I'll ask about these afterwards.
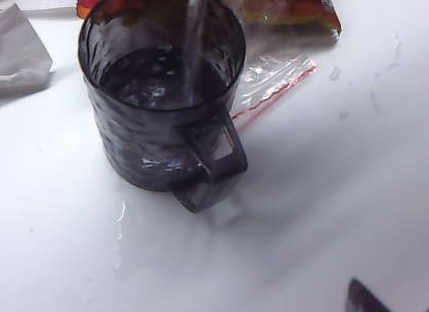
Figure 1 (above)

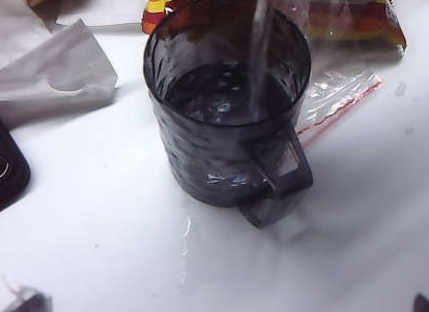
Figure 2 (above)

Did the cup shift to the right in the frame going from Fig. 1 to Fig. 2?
Yes
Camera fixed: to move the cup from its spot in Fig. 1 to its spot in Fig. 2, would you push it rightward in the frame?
Yes
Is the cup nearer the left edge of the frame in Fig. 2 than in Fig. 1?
No
